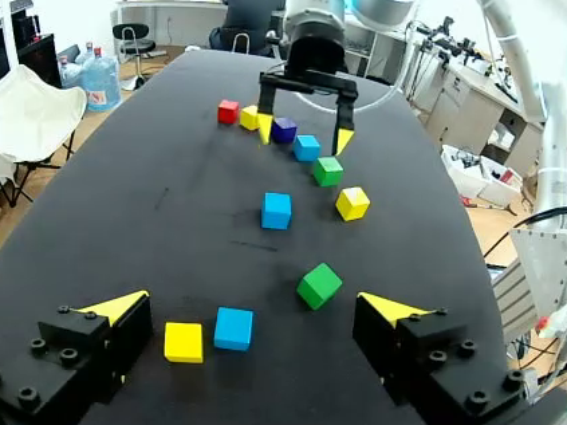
1. Determine the physical width of the green cube at pixel x=321, y=282.
4.0 cm
2. How far would I have to move to get from the green cube at pixel x=321, y=282 to the blue cube at pixel x=233, y=325 in a straight line?
9.5 cm
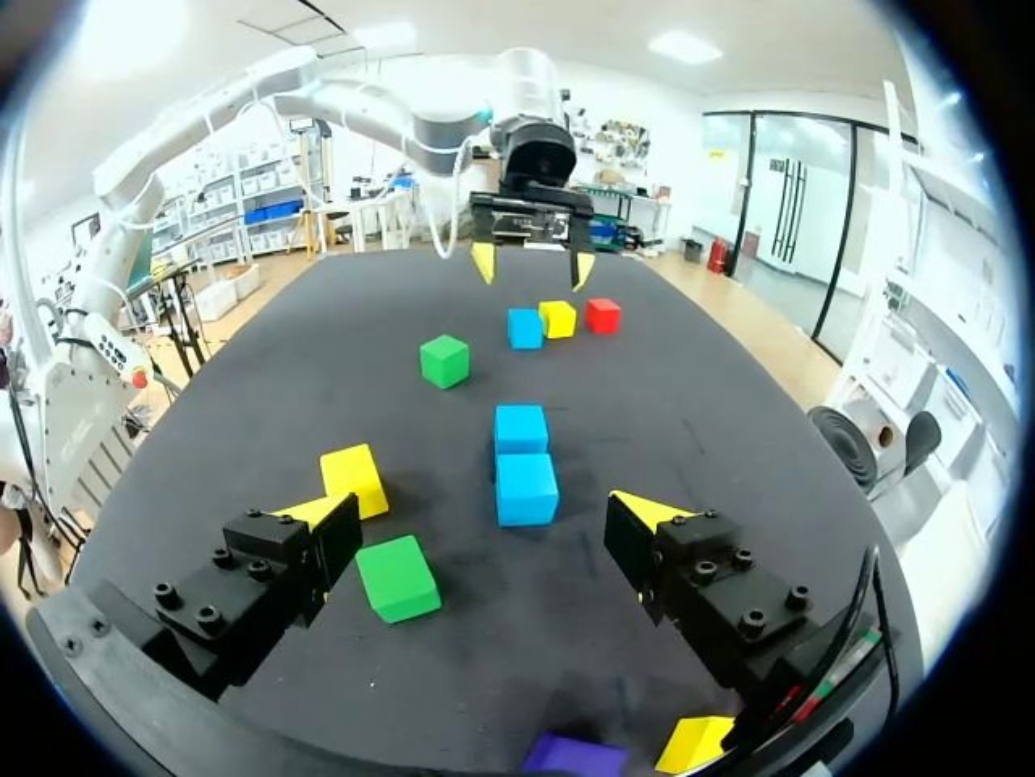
3. Determine the physical width of the blue cube at pixel x=526, y=481.
3.1 cm
4. How far would I have to move to get from the red cube at pixel x=602, y=311 to the yellow cube at pixel x=350, y=473 in a straight line?
30.1 cm
